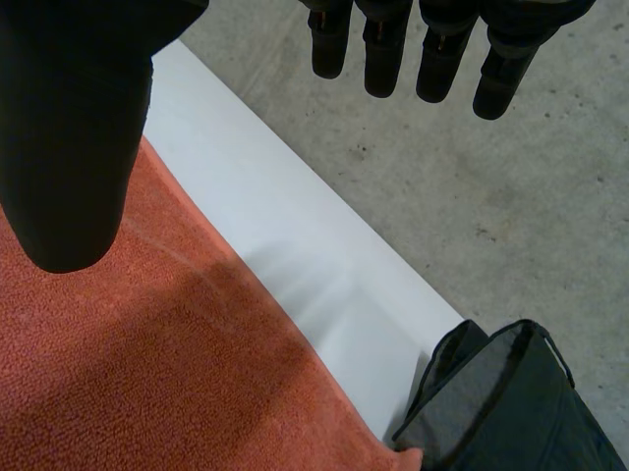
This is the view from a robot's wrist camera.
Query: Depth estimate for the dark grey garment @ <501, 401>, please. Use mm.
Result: 241 mm
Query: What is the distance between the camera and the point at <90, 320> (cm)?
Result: 19.0 cm
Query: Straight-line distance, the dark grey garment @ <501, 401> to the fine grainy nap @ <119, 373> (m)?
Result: 0.222 m
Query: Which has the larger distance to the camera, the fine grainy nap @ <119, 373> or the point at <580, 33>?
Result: the point at <580, 33>
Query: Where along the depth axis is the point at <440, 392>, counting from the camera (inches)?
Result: 10.4 in
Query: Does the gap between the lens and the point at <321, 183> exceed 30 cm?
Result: yes
